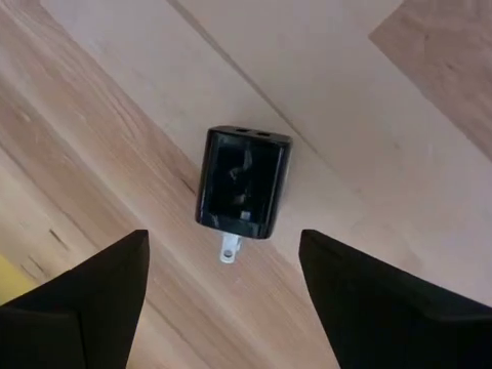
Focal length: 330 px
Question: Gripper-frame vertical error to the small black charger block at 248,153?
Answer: Up 2.6 centimeters

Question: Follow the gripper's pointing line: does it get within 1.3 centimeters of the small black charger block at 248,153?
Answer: No

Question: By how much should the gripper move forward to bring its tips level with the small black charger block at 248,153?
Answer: 2.1 centimeters

